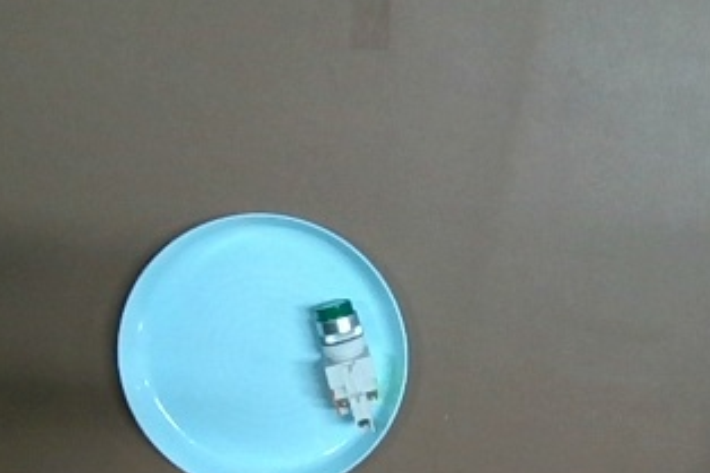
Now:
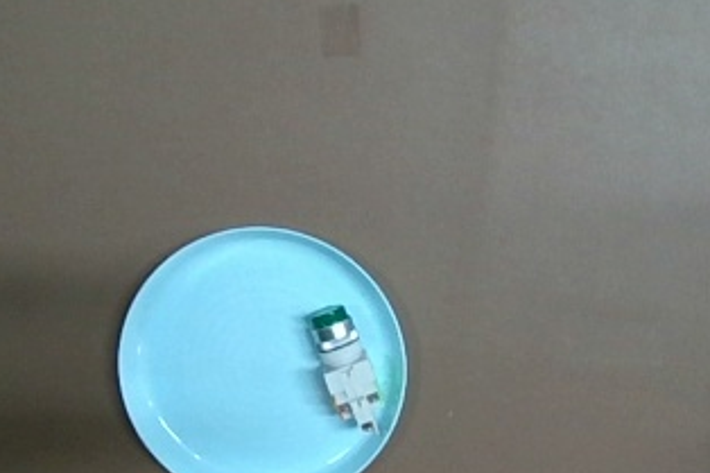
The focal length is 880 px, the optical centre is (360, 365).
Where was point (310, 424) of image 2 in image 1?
[307, 416]
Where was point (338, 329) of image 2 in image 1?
[342, 323]
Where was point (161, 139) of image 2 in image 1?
[181, 117]
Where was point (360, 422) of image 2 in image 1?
[357, 418]
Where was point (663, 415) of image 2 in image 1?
[657, 436]
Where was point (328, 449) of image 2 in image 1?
[322, 442]
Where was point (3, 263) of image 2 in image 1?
[9, 228]
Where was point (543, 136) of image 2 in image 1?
[564, 148]
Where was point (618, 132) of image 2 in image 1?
[638, 150]
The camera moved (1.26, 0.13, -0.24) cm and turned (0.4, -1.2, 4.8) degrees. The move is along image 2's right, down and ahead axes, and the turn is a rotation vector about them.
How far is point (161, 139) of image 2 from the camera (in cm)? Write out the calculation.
In image 1: (181, 117)
Lens distortion: small
Without the rotation = (181, 117) rotated by (-0.4, 1.2, -4.8) degrees = (181, 140)
Parallax in x = 181 − 161 = 20 px
Pixels from centre = 181 − 360 = -179 px
Depth = (focal length × move right − pixels from centre × move ahead) / parallax = (880 × 1.26 − (-179) × (-0.24)) / 20 = (1108.8 − 42.96) / 20 = 1065.84 / 20 = 53.3 cm
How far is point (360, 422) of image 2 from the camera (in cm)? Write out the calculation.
In image 1: (357, 418)
Lens distortion: small
Without the rotation = (357, 418) rotated by (-0.4, 1.2, -4.8) degrees = (380, 423)
Parallax in x = 380 − 360 = 20 px
Pixels from centre = 380 − 360 = 20 px
Depth = (focal length × move right − pixels from centre × move ahead) / parallax = (880 × 1.26 − 20 × (-0.24)) / 20 = (1108.8 − (-4.8)) / 20 = 1113.6 / 20 = 55.7 cm
